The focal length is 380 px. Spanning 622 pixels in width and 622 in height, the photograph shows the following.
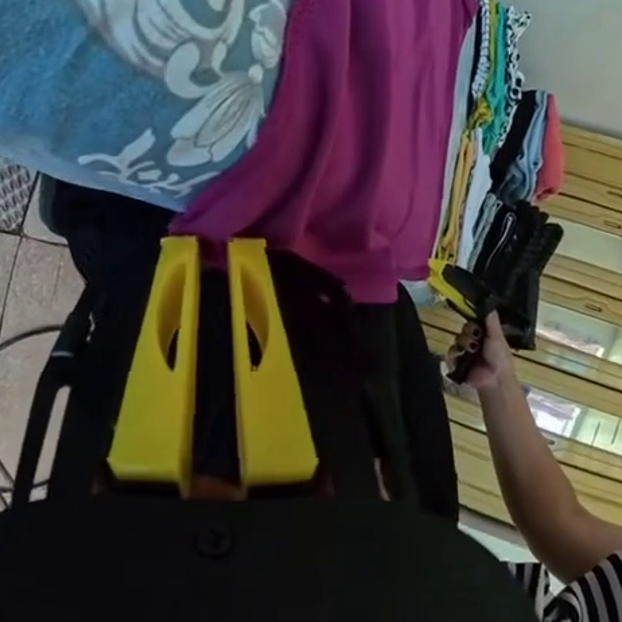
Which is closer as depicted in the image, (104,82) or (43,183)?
(104,82)

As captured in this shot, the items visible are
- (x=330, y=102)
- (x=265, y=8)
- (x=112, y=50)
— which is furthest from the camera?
(x=330, y=102)

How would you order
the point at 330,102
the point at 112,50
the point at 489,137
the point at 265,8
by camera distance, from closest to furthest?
the point at 112,50 < the point at 265,8 < the point at 330,102 < the point at 489,137

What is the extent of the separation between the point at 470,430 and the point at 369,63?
1890mm

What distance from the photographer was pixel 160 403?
71 millimetres

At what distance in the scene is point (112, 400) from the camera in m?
0.069

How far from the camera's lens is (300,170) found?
0.459 ft

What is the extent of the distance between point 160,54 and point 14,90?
0.036 m

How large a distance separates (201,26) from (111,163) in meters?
0.052

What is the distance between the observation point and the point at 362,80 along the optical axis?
156mm

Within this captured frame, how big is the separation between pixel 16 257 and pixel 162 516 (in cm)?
62.7

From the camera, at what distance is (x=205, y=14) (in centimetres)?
7.2

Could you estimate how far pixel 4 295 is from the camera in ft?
1.575

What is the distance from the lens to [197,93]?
0.286 ft

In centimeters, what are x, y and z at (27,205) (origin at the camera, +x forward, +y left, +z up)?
(46.0, 44.0, 15.8)

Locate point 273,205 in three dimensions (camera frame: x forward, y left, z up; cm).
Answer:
(14.4, 1.4, 4.2)

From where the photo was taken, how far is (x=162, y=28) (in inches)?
2.59

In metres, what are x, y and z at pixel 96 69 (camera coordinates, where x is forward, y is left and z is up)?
(0.062, 0.046, 0.054)

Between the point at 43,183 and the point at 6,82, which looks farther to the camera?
the point at 43,183

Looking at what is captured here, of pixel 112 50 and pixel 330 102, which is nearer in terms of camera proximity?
pixel 112 50

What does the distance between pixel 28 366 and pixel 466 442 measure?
1.811m

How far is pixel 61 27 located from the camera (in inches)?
1.93

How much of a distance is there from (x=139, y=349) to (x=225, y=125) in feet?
0.237
